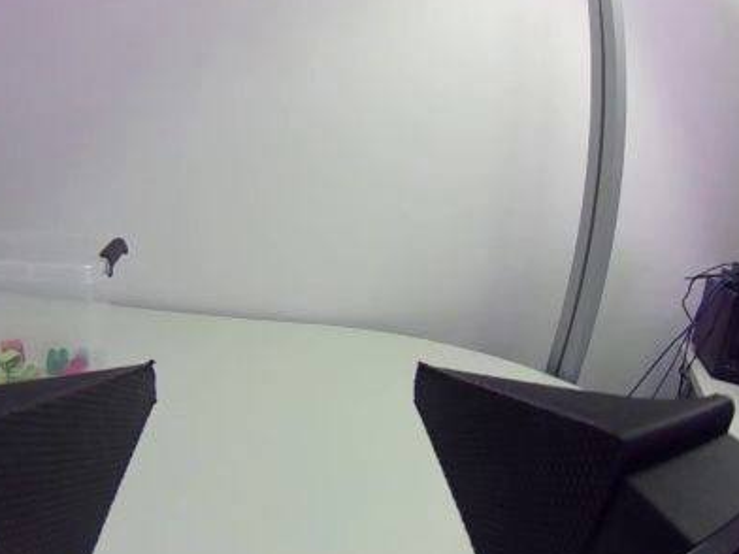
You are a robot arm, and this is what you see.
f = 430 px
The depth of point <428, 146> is 0.80 metres.
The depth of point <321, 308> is 0.83 metres.
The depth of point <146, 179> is 0.68 metres.
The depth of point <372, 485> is 0.38 metres.
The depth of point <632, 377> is 1.10 metres.
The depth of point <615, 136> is 0.61 metres.
